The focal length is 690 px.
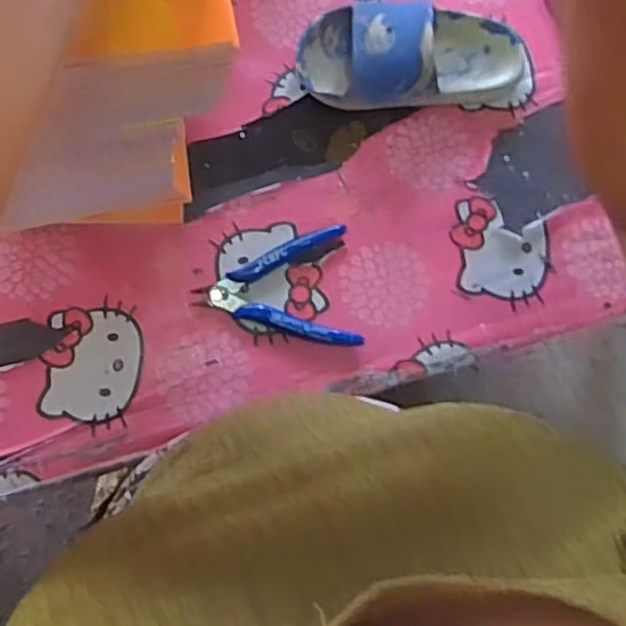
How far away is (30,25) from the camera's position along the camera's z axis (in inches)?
6.68

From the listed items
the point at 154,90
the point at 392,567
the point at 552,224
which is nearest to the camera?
the point at 392,567

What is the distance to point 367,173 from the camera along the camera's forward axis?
0.55 m

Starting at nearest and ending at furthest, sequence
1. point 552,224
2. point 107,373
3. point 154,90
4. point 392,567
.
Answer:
point 392,567, point 154,90, point 107,373, point 552,224

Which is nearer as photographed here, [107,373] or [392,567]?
[392,567]

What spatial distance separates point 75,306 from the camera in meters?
0.49

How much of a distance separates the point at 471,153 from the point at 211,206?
0.700 ft

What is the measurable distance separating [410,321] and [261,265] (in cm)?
11.8

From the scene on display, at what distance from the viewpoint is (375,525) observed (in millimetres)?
248

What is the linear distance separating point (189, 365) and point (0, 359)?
0.14 m

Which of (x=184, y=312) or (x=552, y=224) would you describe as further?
(x=552, y=224)

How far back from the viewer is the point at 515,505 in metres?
0.25

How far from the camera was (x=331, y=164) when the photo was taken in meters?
0.54

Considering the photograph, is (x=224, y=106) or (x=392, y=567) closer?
(x=392, y=567)

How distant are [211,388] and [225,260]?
93 mm

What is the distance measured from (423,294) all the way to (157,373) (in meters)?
0.21

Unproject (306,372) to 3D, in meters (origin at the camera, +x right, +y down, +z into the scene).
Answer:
(-0.007, 0.039, 0.523)

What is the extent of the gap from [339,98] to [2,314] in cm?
30.3

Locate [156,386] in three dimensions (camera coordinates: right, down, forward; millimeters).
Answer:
(-113, 50, 501)

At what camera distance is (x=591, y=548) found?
231mm

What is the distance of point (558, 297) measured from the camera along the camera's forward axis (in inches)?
22.02

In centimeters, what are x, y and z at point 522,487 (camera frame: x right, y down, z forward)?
(6.5, 5.3, 25.2)

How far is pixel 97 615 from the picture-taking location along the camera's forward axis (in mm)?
227
